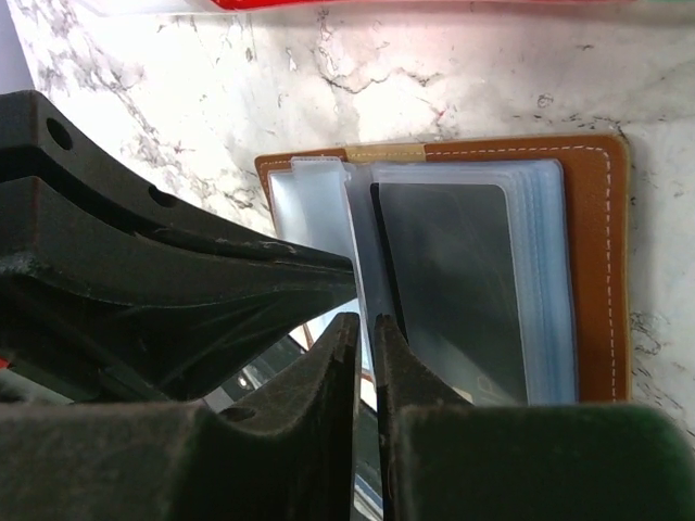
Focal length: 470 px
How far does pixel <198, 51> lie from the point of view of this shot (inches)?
9.3 in.
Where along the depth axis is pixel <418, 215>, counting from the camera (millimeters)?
144 mm.
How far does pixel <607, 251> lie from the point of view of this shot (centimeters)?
10.6 cm.
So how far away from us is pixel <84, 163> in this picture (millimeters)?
121 mm.
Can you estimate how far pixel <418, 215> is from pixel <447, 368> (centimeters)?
5.4 cm.
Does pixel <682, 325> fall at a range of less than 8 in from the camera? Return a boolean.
True
